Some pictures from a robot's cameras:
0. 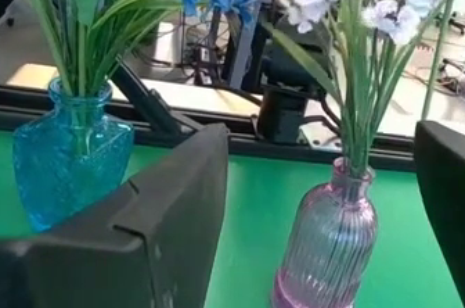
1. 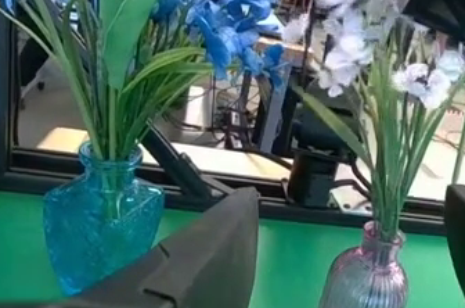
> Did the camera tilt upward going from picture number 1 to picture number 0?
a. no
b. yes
a
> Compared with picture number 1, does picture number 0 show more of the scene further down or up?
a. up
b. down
b
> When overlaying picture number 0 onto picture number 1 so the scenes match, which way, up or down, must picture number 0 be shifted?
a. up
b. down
b
